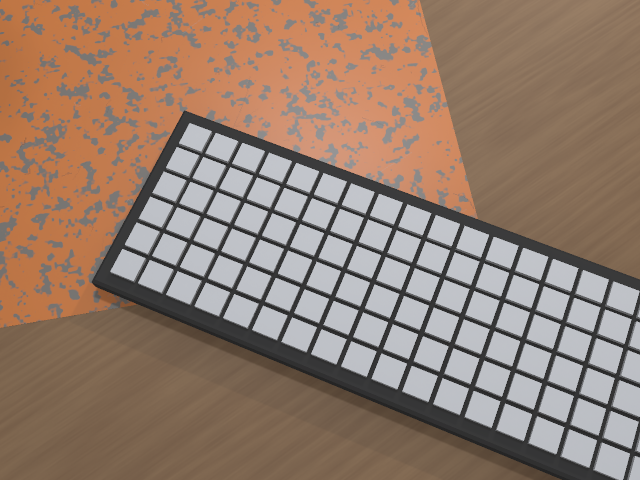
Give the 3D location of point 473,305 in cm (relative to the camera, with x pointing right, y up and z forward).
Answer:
(9.2, -3.9, 47.3)

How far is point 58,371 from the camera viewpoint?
47.8 centimetres

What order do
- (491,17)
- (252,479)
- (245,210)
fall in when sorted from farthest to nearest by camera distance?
(491,17) > (245,210) > (252,479)

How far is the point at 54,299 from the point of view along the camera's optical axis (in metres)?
0.49

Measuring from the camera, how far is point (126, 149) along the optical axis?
1.739 ft

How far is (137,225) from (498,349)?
232 millimetres

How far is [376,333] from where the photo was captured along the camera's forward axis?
1.533 ft

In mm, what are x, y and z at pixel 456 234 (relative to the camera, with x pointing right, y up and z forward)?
(85, 3, 492)

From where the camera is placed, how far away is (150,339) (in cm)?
48.4

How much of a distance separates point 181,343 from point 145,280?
44mm

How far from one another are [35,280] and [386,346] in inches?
8.83

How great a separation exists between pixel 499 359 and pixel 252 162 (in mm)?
196

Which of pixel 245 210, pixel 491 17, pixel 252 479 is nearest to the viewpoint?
pixel 252 479

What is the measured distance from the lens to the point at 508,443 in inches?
17.62

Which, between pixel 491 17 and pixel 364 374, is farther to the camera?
pixel 491 17

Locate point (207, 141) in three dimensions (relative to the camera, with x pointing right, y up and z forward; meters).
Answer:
(-0.073, 0.064, 0.515)

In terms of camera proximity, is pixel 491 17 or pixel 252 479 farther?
pixel 491 17

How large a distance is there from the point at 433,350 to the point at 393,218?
86mm

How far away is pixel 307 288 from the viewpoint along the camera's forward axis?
18.92 inches

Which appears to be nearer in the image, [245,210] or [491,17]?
[245,210]

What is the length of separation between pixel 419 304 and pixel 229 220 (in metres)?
0.13

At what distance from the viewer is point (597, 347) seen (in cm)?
46.4

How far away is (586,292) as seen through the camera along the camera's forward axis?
475 mm
